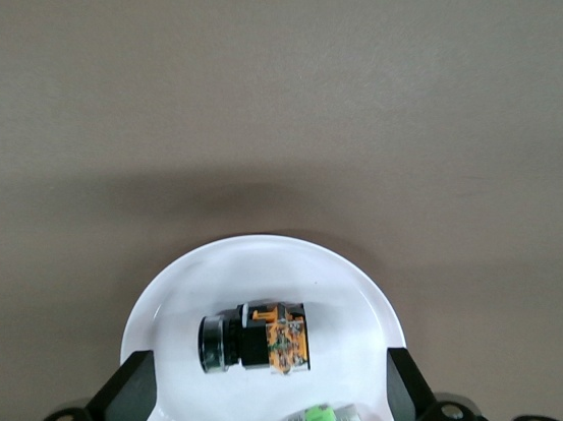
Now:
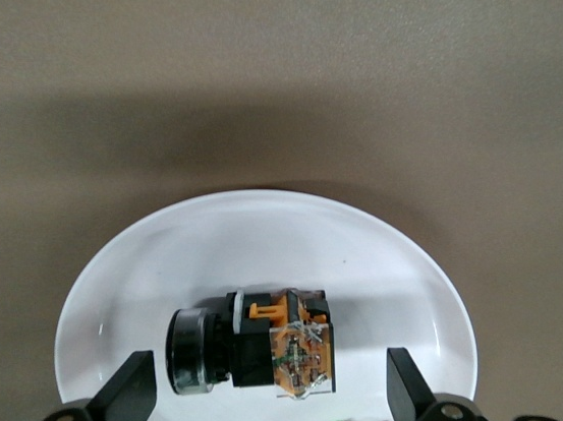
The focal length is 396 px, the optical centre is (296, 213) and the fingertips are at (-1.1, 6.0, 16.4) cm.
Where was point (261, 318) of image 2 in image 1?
[260, 319]
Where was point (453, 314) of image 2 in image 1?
[388, 316]
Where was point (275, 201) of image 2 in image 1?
[269, 242]
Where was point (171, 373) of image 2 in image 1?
[202, 357]
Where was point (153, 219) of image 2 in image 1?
[191, 254]
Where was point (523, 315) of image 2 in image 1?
[438, 319]
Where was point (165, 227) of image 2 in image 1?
[196, 261]
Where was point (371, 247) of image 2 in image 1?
[333, 273]
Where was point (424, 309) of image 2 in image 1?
[371, 314]
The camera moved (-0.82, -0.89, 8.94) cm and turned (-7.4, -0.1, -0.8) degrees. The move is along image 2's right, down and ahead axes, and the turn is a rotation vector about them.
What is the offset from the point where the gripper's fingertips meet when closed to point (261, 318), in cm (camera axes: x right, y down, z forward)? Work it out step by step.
Match in image 1: (260, 319)
Lens distortion: small
With the camera's turn undone = (260, 319) rotated by (7.4, 0.1, 0.8) degrees = (261, 265)
Parallax in y = 265 - 318 = -53 px
Pixels from centre = 265 - 213 = 52 px
Depth = (focal length * move down - pixels from centre * move ahead) / parallax = (396 * (-0.89) - 52 * 8.94) / (-53) = (-352.44 - 464.88) / (-53) = -817.32 / (-53) = 15.4 cm
Right of the camera = (x - centre x) * depth / focal length = (261 - 296) * 15.4 / 396 = -1.4 cm
Down from the camera = (y - centre y) * depth / focal length = (318 - 213) * 15.4 / 396 = 4.1 cm
From the fingertips = (right, down, depth) - fingertips = (-1.4, 4.1, 15.4) - (-1.1, 6.0, 16.4) = (-0.3, -1.9, -1.0) cm
Would closing now pinch that exact spot? no
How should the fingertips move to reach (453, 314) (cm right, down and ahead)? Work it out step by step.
Match in image 1: (388, 316)
Lens distortion: small
With the camera's turn undone = (388, 316) rotated by (7.4, 0.1, 0.8) degrees = (385, 264)
Parallax in x = 385 - 453 = -68 px
Pixels from centre = 385 - 296 = 89 px
Depth = (focal length * move right - pixels from centre * move ahead) / parallax = (396 * (-0.82) - 89 * 8.94) / (-68) = (-324.72 - 795.66) / (-68) = -1120.38 / (-68) = 16.5 cm
Right of the camera = (x - centre x) * depth / focal length = (453 - 296) * 16.5 / 396 = 6.5 cm
Down from the camera = (y - centre y) * depth / focal length = (314 - 213) * 16.5 / 396 = 4.2 cm
From the fingertips = (right, down, depth) - fingertips = (6.5, 4.2, 16.5) - (-1.1, 6.0, 16.4) = (7.6, -1.8, 0.1) cm
Would closing now pinch that exact spot? no
